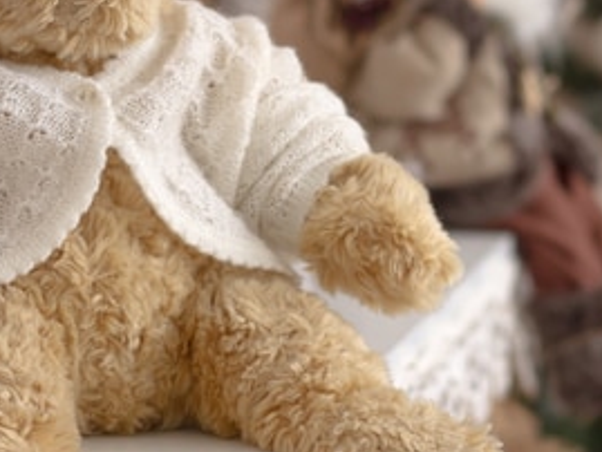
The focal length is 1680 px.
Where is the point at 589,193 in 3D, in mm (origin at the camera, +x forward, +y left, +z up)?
(1797, -309, 35)

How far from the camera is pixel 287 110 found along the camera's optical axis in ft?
2.89

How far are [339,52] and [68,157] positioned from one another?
785mm

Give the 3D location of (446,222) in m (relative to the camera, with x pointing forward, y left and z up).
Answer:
(1.63, -0.14, 0.00)

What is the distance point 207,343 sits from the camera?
83cm

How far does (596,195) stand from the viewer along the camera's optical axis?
73.5 inches

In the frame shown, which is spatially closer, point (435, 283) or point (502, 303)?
point (435, 283)

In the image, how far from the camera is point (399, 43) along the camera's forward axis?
1.53 meters

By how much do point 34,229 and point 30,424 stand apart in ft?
0.32

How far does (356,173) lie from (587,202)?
98 centimetres

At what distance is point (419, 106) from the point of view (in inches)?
60.4

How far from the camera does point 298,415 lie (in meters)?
0.78

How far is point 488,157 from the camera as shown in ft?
5.18

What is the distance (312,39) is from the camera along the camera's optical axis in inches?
62.4

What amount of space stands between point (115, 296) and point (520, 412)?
1111mm

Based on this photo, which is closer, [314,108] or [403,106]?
[314,108]

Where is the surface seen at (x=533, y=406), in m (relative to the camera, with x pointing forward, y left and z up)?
(1.92, -0.26, -0.20)

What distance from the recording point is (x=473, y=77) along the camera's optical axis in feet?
5.11

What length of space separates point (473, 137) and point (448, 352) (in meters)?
0.42

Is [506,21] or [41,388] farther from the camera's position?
[506,21]

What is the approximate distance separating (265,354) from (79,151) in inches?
5.2
